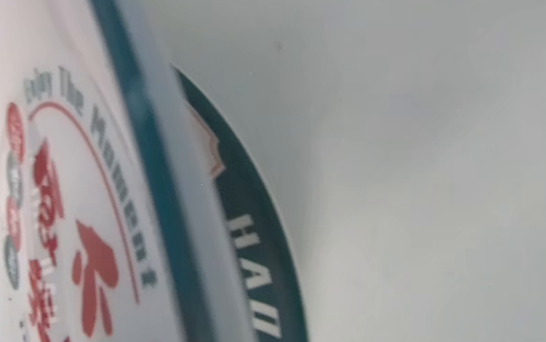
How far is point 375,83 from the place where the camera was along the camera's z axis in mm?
121

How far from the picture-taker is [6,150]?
4.64 inches

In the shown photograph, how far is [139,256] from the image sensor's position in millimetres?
86

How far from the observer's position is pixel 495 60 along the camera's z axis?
0.114 meters

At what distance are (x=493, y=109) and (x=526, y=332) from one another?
45 mm

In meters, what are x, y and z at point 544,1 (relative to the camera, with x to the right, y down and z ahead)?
(0.053, -0.033, 0.110)

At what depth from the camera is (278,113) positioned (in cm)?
12.8

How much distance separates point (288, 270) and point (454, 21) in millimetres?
68

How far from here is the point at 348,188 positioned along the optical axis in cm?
12.6

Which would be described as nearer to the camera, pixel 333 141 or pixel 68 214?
pixel 68 214

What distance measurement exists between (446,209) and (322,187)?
0.090ft

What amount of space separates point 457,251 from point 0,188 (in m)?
0.121

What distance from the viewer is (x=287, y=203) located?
13.1cm

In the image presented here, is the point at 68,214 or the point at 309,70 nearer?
the point at 68,214

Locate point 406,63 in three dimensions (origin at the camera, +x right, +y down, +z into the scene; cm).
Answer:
(2.9, -2.4, 11.8)

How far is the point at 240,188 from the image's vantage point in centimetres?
12.7

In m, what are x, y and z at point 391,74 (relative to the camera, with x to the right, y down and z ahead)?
(0.026, -0.022, 0.120)

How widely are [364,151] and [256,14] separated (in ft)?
0.142

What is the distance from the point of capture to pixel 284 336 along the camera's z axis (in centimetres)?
13.0

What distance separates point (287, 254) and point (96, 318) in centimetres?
5.4
